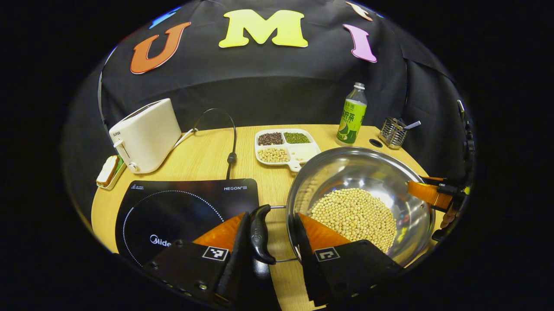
1. Range to the pot at pixel x=361, y=203 in meters? Leave out the unit.
0.192
2. Which one is farther, camera-wise: the spot at x=230, y=95 or the cooktop at pixel x=182, y=216?
spot at x=230, y=95
3. Of the spot at x=260, y=120 and the spot at x=168, y=136, which lies nearer to the camera?
spot at x=168, y=136
4. distance camera the spot at x=329, y=73
In meters, please. Leave out the unit.
0.416
